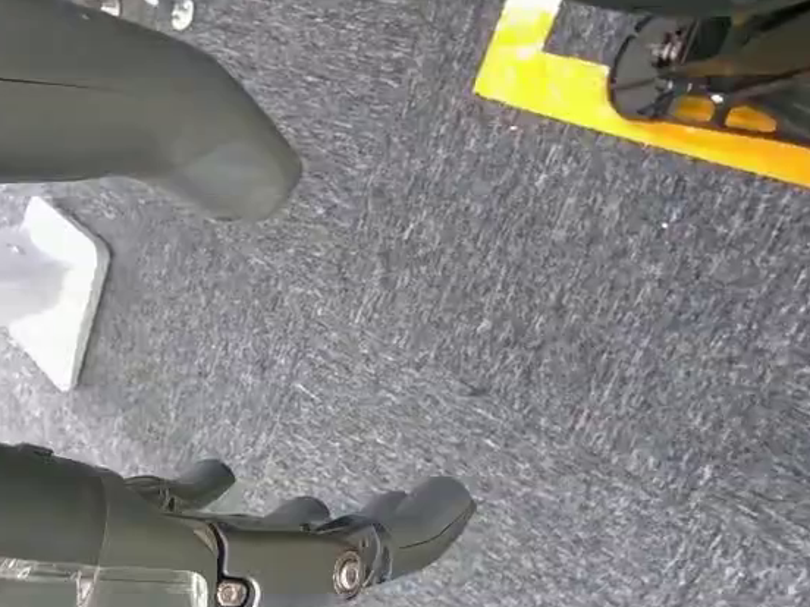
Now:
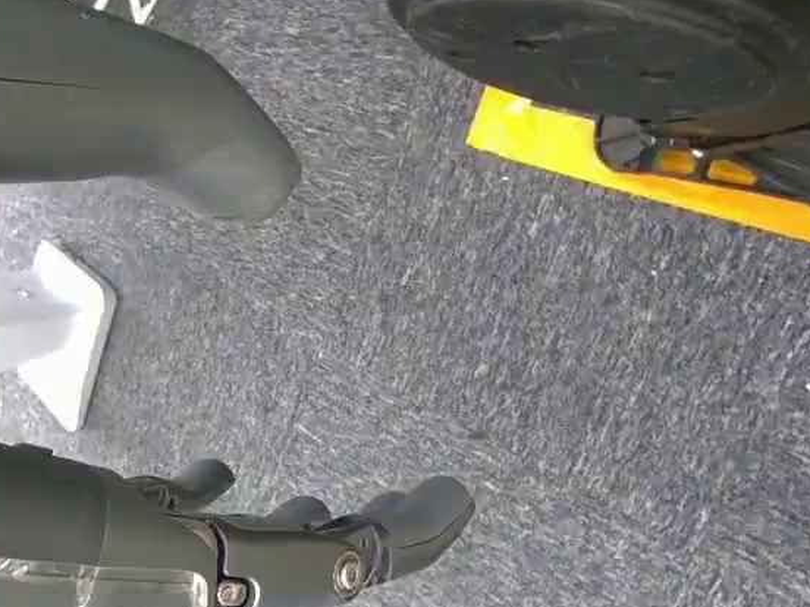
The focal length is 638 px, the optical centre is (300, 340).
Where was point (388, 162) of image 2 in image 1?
[391, 111]
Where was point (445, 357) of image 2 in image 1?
[447, 313]
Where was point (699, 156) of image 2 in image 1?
[718, 101]
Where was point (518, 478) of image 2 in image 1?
[519, 435]
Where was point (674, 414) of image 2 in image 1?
[680, 370]
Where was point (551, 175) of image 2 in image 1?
[561, 124]
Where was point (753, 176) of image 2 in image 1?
[773, 123]
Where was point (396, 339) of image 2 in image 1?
[397, 295]
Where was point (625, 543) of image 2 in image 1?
[626, 499]
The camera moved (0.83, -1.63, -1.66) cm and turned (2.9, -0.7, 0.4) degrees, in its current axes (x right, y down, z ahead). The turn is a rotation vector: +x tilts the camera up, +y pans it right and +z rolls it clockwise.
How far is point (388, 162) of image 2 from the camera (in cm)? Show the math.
In image 1: (391, 111)
Lens distortion: small
Corrected for the turn = (391, 111) rotated by (-2.9, 0.7, -0.4) degrees = (396, 146)
Parallax in y = 146 - 162 = -16 px
Pixels from centre = 146 - 340 = -194 px
Depth = (focal length × move down - pixels from centre × move ahead) / parallax = (638 × (-1.63) - (-194) × (-1.66)) / (-16) = (-1039.94 - 322.04) / (-16) = -1361.98 / (-16) = 85.1 cm
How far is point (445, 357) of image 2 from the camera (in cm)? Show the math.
In image 1: (447, 313)
Lens distortion: small
Corrected for the turn = (447, 313) rotated by (-2.9, 0.7, -0.4) degrees = (455, 344)
Parallax in y = 344 - 357 = -13 px
Pixels from centre = 344 - 340 = 4 px
Depth = (focal length × move down - pixels from centre × move ahead) / parallax = (638 × (-1.63) - 4 × (-1.66)) / (-13) = (-1039.94 - (-6.64)) / (-13) = -1033.3 / (-13) = 79.5 cm
